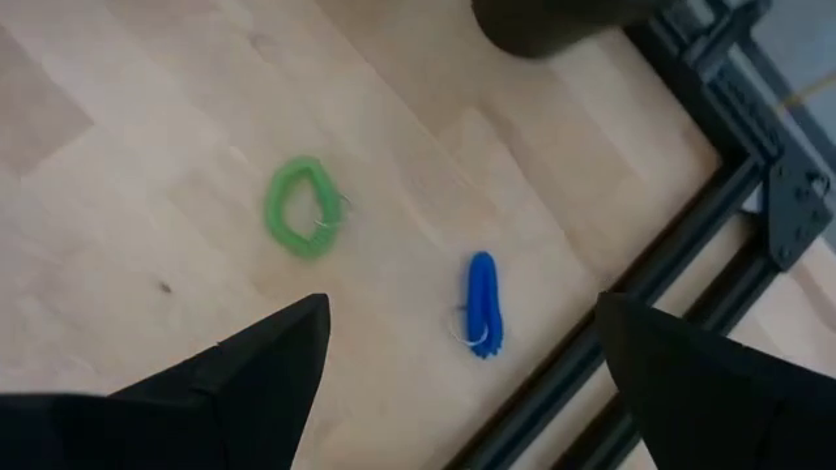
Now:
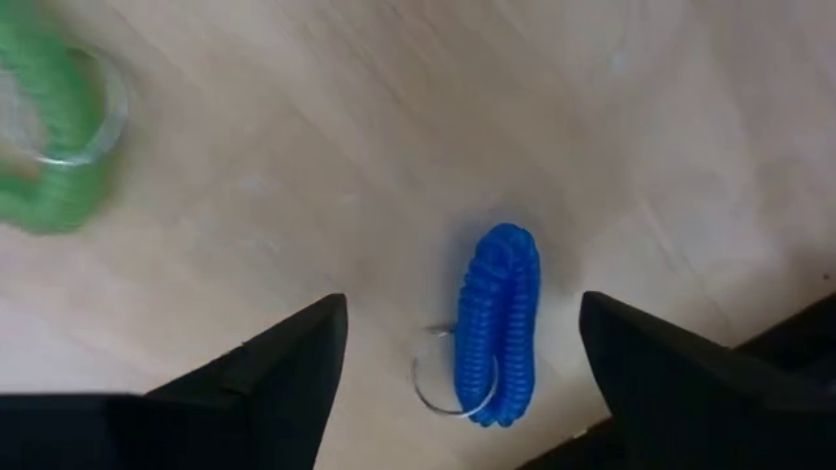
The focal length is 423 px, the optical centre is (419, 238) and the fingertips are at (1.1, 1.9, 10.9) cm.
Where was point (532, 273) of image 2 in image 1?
[494, 271]
